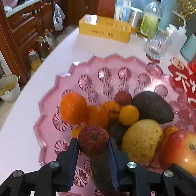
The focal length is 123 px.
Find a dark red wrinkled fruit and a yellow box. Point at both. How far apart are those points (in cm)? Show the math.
Dark red wrinkled fruit: pixel (93, 142), depth ≈ 10.6 cm
Yellow box: pixel (104, 28), depth ≈ 34.4 cm
Difference in the image plane ≈ 30.8 cm
Depth difference = 34.4 − 10.6 = 23.8 cm
Distance = √(difference in the image plane² + depth difference²) = √(30.8² + 23.8²) = 38.9 cm
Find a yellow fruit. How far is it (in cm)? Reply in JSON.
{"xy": [142, 141], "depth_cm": 15.1}
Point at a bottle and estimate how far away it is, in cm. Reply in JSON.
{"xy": [149, 20], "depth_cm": 31.7}
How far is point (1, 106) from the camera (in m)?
1.01
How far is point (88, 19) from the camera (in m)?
0.35
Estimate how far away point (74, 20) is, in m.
1.61
